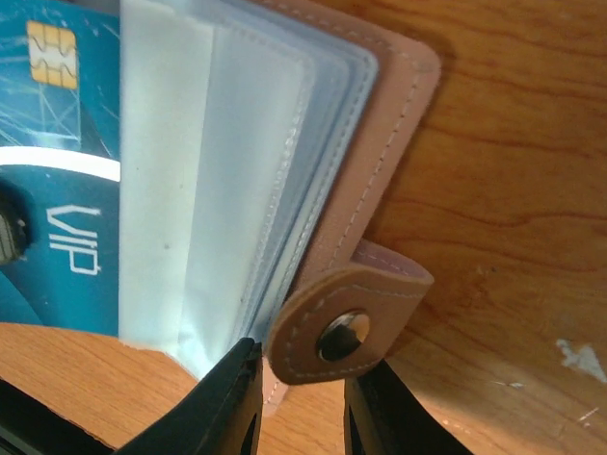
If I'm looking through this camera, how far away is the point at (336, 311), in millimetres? roughly 71 millimetres
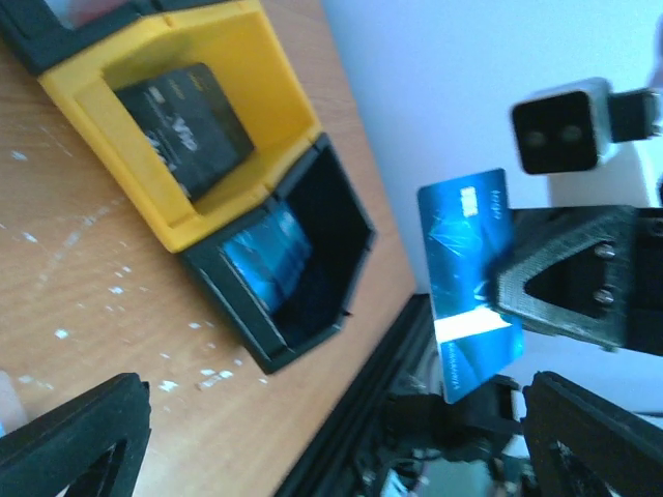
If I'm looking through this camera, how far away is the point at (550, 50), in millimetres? roughly 582 millimetres
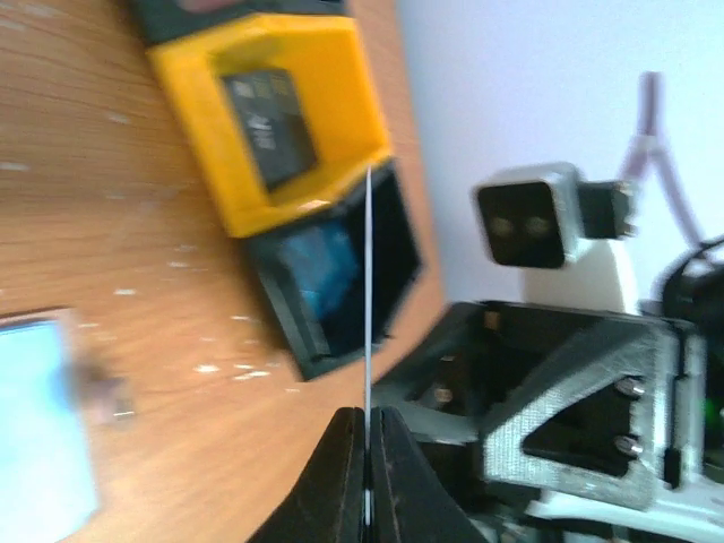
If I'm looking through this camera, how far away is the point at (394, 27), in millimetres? roughly 681 millimetres
